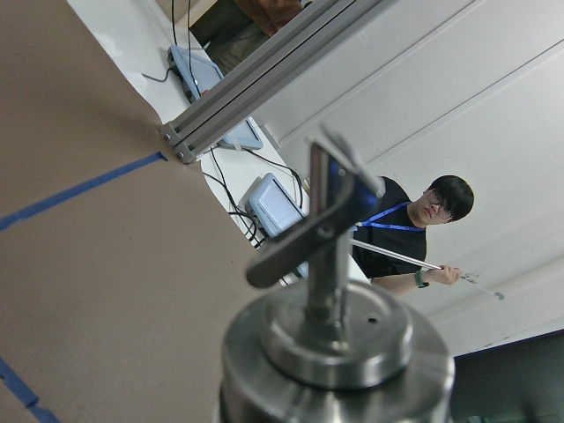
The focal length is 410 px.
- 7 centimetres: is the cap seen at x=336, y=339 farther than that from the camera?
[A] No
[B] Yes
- [B]
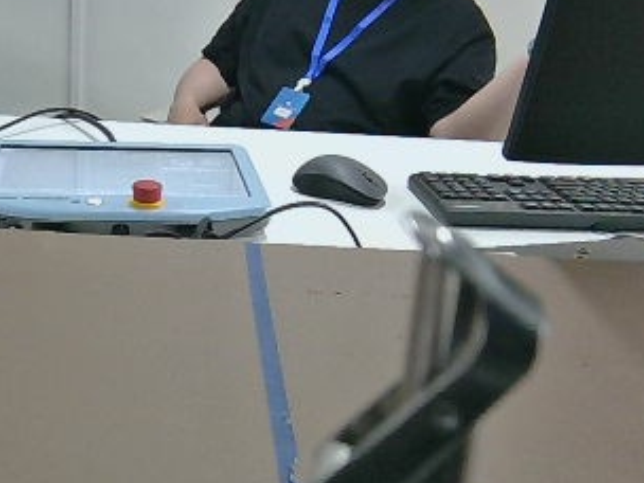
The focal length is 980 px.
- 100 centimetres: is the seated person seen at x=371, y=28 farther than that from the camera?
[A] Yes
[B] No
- [A]
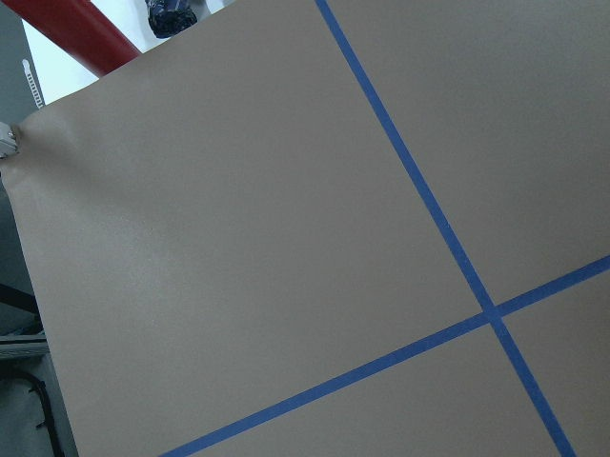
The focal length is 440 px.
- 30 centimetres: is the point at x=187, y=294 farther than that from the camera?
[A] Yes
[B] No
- [A]
